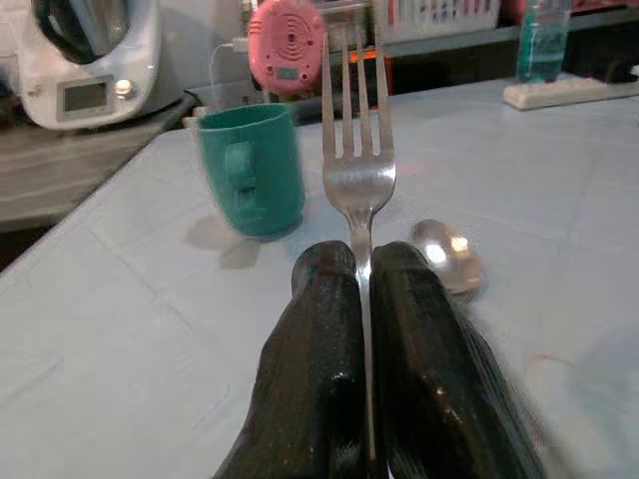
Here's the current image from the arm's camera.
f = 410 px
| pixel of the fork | (359, 182) |
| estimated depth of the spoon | 242 millimetres |
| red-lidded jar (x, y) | not found |
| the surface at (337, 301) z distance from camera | 70 millimetres |
